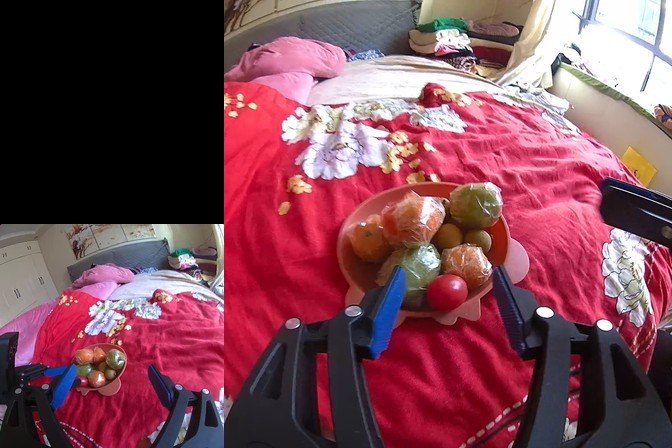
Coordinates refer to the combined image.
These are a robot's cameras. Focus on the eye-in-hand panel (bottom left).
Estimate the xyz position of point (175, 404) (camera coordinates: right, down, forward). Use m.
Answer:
(0.039, 0.042, 0.045)

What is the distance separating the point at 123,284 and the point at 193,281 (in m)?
0.68

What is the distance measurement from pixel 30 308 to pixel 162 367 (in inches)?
102.13

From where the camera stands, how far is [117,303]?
0.52 meters

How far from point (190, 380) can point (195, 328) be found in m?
0.15

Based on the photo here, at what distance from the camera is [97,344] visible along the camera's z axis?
0.957ft

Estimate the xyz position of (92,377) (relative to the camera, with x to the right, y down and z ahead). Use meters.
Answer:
(-0.041, 0.084, 0.203)

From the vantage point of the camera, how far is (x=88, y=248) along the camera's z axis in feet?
5.37

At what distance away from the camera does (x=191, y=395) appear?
0.05 meters

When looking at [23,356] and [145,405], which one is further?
[23,356]

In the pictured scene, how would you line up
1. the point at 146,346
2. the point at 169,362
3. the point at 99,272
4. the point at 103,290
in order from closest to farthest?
the point at 169,362, the point at 146,346, the point at 103,290, the point at 99,272

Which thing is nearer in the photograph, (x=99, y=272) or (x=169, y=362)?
(x=169, y=362)

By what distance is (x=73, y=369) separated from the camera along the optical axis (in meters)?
0.10

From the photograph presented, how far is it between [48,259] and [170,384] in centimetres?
325.4

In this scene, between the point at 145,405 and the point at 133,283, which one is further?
the point at 133,283

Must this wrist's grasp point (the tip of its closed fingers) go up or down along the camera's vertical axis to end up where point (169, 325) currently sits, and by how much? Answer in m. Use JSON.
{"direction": "up", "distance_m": 0.068}

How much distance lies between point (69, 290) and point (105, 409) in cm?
59.3

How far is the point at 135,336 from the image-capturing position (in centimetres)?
28.7

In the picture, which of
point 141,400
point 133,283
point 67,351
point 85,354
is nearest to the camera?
point 141,400

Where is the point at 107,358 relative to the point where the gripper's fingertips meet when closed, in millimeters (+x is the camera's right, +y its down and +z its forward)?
(-10, 7, 80)

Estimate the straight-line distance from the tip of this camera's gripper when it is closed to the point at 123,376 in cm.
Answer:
9.0

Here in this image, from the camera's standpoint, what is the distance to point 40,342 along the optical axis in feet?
1.28

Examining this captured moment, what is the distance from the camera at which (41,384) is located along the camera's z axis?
0.24 metres

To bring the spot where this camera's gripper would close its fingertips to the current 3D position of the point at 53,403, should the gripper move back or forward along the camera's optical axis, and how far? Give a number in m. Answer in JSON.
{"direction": "back", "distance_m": 0.075}

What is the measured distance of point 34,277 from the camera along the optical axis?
1.75 m

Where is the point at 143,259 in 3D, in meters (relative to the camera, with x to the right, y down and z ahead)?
(0.554, -1.360, 1.455)

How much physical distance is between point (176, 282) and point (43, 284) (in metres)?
2.81
